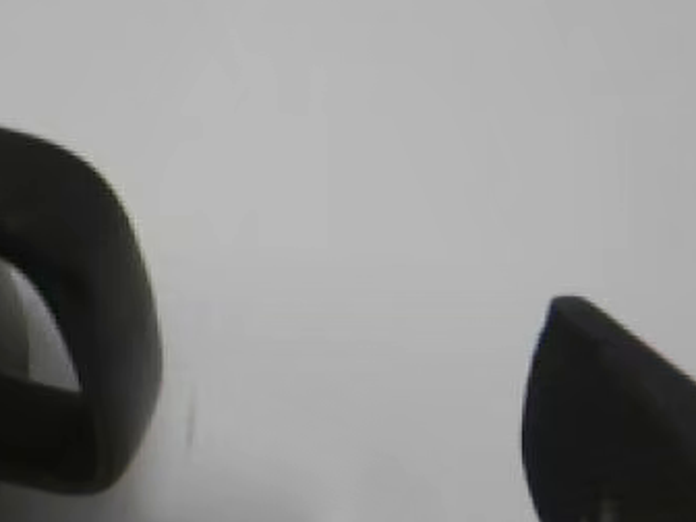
<question>What's the camera's distance to the surface at (282, 5) in cm?</question>
<answer>about 23.9 cm</answer>
<question>What's farther from the viewpoint: the surface at (674, 34) or the surface at (193, 413)?</question>
<answer>the surface at (674, 34)</answer>
<question>Pick the nearer of the surface at (11, 342) and the surface at (653, 204).</question>
<answer>the surface at (11, 342)</answer>
<question>Give the 3D distance separating the surface at (282, 5) and the surface at (11, 342). Report lengths in cm.</question>
<answer>about 11.7 cm</answer>
<question>If I drew a straight line from the surface at (442, 222) to the surface at (193, 413), how long would it be in cm?</question>
<answer>about 6.1 cm</answer>
<question>Range to the surface at (525, 69) in cm?</question>
<answer>about 22.5 cm</answer>
<question>Checking: how far is the surface at (442, 222) from my camera right now in cm?</question>
<answer>about 19.3 cm</answer>
